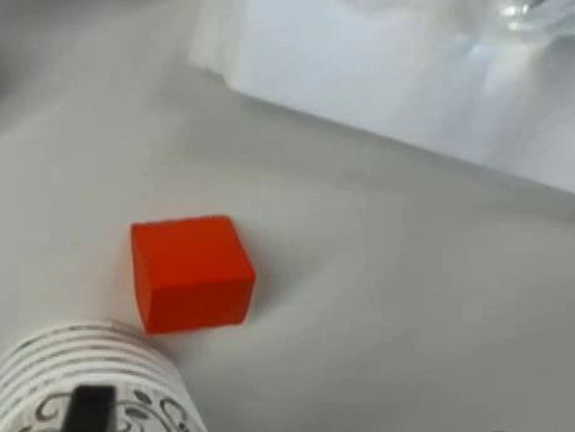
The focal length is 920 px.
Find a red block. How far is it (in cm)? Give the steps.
Location: (194, 266)
Endpoints: (135, 280), (253, 268)
Size in pixels = √((253 - 135)² + (280 - 268)²) = 119 px
Physical size ≈ 4.4 cm
Distance = focal length × physical size / size in pixels = 920 × 4.4 / 119 = 34.0 cm
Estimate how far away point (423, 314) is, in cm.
41.0
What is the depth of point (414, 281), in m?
0.402
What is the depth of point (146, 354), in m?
0.368
